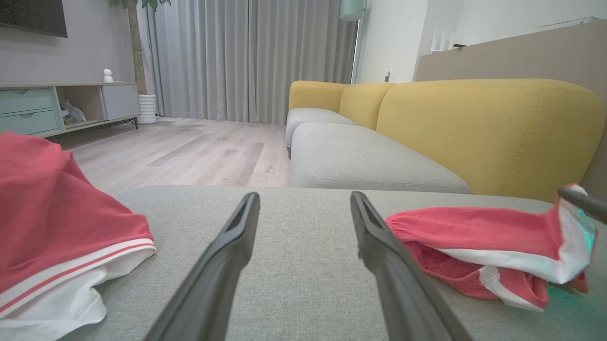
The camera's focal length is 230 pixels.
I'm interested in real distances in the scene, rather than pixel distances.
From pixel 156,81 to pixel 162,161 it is 2.42 meters.
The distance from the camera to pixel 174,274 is 0.25 meters.
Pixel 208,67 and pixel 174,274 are 3.78 meters apart.
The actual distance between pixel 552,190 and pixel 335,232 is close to 0.81 meters.
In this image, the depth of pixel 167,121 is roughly 3.12 meters.
